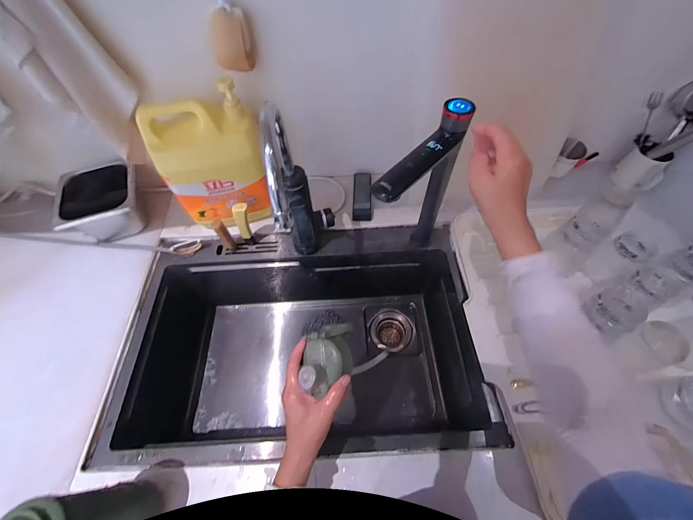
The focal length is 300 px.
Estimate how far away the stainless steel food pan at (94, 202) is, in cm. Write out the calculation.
Endpoints: (52, 219), (145, 219)
Physical size ≈ 21.1 cm
Size in pixels = 145 − 52 = 93 px
Distance = focal length × physical size / size in pixels = 300 × 21.1 / 93 = 68.1 cm
